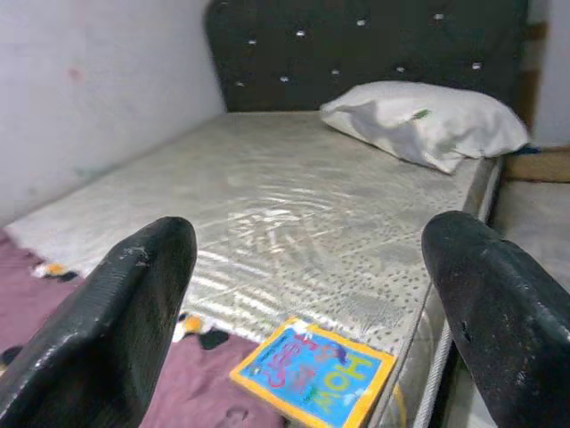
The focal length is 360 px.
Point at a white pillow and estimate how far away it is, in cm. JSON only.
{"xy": [430, 125], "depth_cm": 95.1}
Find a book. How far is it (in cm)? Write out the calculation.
Position in the image: (323, 378)
Opposite edges: (255, 348), (374, 401)
Span in the image = √((374 − 255)² + (401 − 348)²) = 130 px
Actual span ≈ 17.7 cm
Depth = focal length × actual span / span in the image = 360 × 17.7 / 130 = 49.0 cm
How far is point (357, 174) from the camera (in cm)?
101.7
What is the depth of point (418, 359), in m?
0.506
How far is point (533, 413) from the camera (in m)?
0.061
